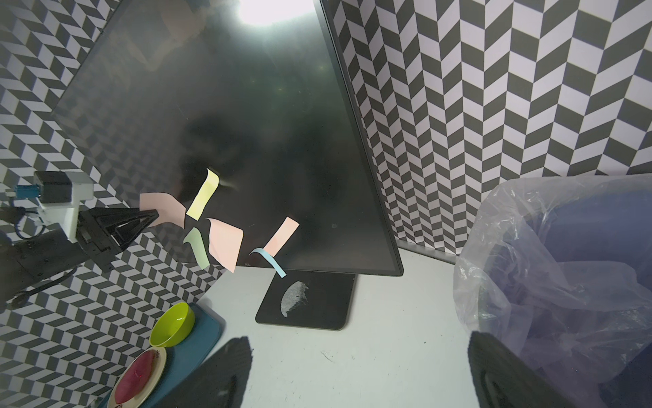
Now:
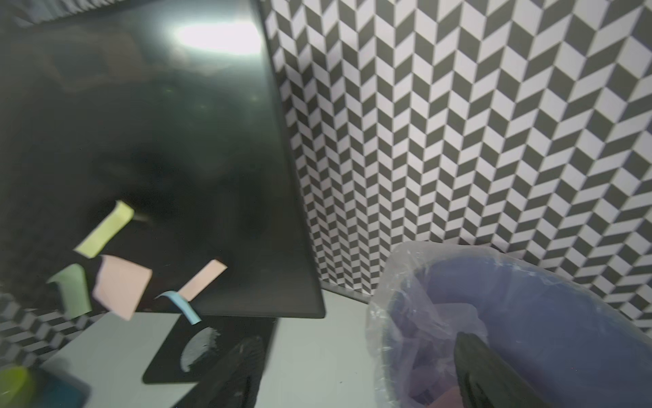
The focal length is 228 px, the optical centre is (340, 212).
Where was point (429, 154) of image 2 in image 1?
[549, 51]
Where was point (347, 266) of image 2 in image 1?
[426, 223]
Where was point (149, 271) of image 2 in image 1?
[241, 231]
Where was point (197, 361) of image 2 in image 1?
[292, 309]
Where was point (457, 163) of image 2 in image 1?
[605, 52]
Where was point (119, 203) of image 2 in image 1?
[208, 170]
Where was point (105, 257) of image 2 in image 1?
[210, 220]
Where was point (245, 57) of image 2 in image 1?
out of view
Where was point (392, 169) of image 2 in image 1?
[487, 89]
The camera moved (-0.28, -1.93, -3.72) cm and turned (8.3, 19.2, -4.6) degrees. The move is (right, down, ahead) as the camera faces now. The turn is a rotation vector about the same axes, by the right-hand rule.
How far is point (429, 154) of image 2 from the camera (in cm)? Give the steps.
Same point in image 1: (549, 51)
Lens distortion: small, but non-square pixels can throw off triangulation
Estimated depth: about 35.1 cm
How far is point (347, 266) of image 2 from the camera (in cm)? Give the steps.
Same point in image 1: (426, 223)
Lens distortion: small
Without the rotation = (426, 223) rotated by (-8.3, -19.2, 4.6) degrees = (344, 259)
Disparity in y = 259 - 266 = -7 px, too small to triangulate
Estimated depth: about 57.4 cm
